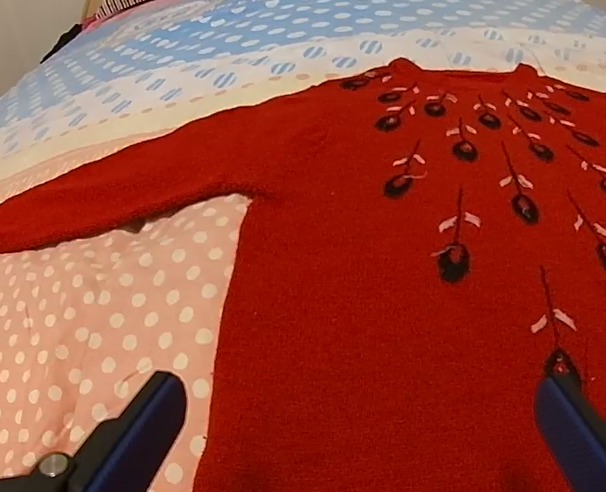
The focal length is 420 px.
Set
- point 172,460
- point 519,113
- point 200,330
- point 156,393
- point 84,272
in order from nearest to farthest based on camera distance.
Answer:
point 156,393, point 172,460, point 200,330, point 84,272, point 519,113

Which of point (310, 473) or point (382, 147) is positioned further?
point (382, 147)

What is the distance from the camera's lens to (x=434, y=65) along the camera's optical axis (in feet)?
1.547

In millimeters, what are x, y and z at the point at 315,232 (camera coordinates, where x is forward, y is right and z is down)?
(269, 8, -8)

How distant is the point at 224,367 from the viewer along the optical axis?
21.0cm

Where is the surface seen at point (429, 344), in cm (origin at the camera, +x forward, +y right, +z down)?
(19.8, 6.2, 4.9)

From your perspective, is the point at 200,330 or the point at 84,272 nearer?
the point at 200,330

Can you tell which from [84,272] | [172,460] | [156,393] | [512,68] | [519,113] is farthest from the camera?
[512,68]

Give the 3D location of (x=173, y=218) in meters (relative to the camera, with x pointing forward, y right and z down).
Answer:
(0.326, -0.104, -0.022)

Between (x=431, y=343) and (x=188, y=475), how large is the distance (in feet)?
0.456

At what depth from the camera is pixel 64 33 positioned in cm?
170.9

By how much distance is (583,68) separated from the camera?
1.415 ft

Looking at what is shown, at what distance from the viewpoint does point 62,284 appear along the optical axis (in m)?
0.295

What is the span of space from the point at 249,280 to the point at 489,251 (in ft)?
0.473

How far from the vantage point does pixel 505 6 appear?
689 millimetres

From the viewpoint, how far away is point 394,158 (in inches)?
12.68

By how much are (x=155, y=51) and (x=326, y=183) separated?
632mm

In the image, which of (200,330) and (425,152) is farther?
(425,152)

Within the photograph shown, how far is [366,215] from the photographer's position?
0.895 feet

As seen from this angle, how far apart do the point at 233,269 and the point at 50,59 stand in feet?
4.245

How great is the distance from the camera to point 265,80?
19.34 inches

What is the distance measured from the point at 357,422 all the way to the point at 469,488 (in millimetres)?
59

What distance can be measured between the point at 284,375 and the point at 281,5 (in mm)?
855
